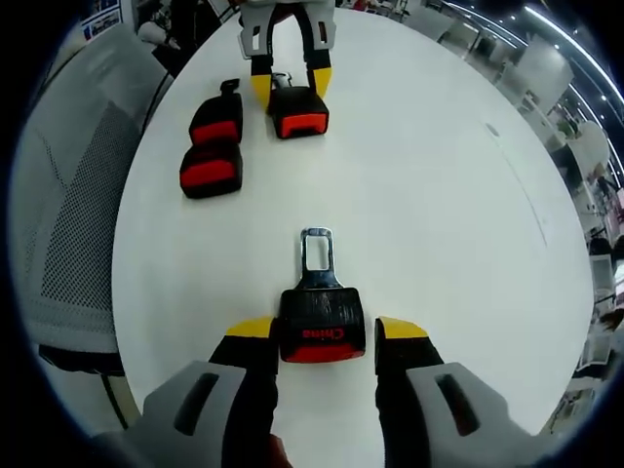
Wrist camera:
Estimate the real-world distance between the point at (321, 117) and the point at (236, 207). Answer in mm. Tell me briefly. About 115 mm.
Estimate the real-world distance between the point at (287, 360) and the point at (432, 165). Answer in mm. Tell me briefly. About 245 mm.
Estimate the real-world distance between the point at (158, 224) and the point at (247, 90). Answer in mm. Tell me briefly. About 219 mm.
